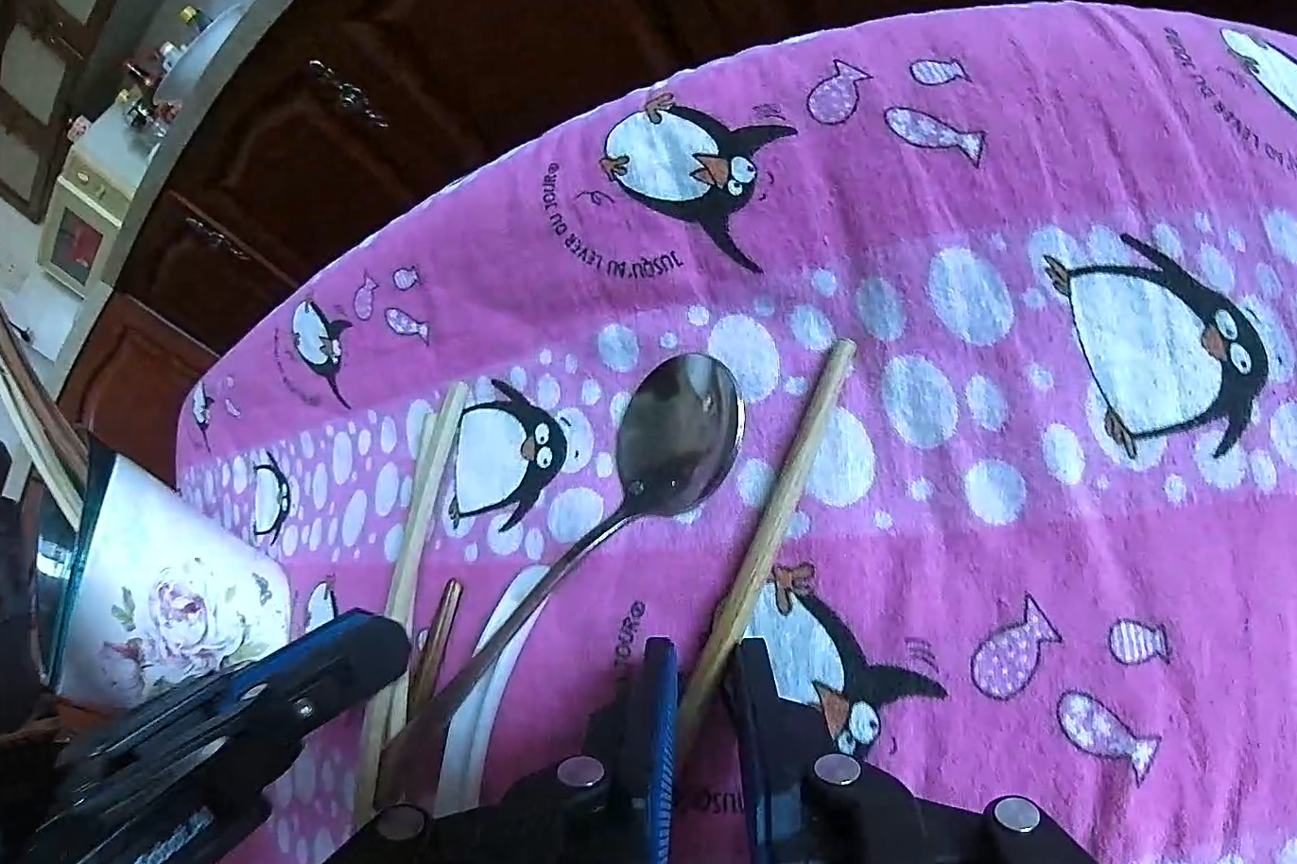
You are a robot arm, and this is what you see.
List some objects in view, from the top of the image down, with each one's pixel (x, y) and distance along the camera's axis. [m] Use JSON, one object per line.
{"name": "dark wooden cabinet", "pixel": [302, 156], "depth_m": 0.540}
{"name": "metal spoon", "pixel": [679, 438], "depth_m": 0.148}
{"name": "white plastic utensil", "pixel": [470, 731], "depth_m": 0.141}

